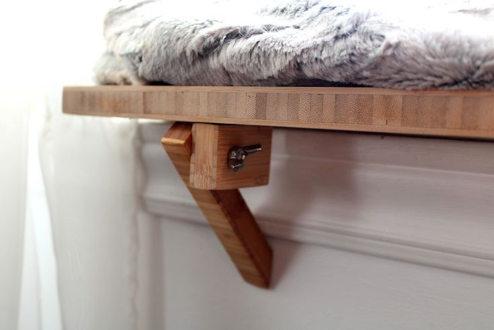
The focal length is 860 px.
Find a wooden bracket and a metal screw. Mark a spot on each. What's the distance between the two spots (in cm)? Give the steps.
Wooden bracket: pixel (223, 187), depth ≈ 54.0 cm
Metal screw: pixel (240, 155), depth ≈ 54.5 cm
Difference across the image ≈ 2.3 cm
Depth difference = 54.5 - 54.0 = 0.5 cm
Straight-line distance = sqrt(difference across the image^2 + depth difference^2) = sqrt(2.3^2 + 0.5^2) = 2.4 cm
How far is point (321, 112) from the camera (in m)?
0.460
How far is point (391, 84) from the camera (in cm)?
44.3
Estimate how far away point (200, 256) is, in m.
0.707
